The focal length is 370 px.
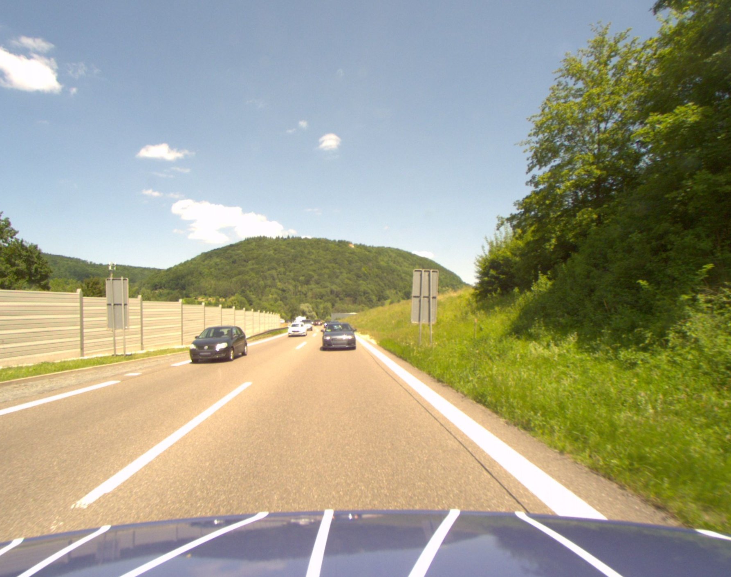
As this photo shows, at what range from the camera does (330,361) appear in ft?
47.2

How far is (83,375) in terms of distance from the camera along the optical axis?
36.9 ft

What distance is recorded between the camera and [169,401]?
7517 mm

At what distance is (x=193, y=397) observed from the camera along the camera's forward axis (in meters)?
8.02

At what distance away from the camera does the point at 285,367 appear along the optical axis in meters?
12.7

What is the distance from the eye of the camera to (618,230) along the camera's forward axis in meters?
13.2

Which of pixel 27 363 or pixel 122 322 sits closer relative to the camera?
pixel 27 363

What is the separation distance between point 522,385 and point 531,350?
14.3 ft

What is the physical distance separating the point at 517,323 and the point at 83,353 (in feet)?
59.8

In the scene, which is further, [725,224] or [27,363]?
[27,363]

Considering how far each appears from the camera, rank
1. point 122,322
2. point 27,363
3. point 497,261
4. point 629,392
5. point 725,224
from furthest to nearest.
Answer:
point 497,261 > point 122,322 > point 27,363 > point 725,224 > point 629,392

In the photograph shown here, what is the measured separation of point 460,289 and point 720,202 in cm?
3136

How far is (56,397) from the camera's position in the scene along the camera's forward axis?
801 cm

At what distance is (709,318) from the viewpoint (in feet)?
29.4

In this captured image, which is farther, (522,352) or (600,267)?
(600,267)

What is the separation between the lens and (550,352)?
37.2 feet

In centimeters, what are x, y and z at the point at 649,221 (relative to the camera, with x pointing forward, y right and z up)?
(1204, 819, 186)

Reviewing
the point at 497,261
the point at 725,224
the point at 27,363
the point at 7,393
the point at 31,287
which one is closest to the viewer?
the point at 7,393

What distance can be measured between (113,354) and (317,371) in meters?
11.9

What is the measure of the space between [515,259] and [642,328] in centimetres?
1604

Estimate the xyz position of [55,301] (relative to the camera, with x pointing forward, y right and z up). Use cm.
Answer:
(1395, -1264, -51)

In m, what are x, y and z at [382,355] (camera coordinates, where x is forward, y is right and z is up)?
(16.24, 0.64, -2.97)

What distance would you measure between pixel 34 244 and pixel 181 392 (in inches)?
1763
